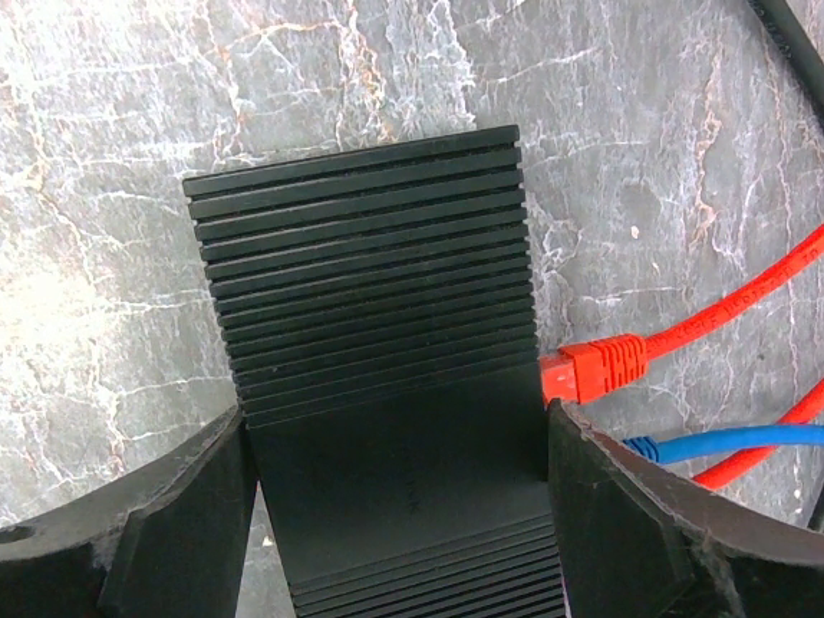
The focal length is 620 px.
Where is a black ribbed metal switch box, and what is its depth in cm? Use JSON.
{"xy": [366, 275], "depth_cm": 12.7}
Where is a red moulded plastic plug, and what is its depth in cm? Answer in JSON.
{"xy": [587, 371], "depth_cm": 15.2}
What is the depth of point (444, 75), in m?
0.14
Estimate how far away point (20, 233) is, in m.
0.13
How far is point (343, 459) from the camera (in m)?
0.13
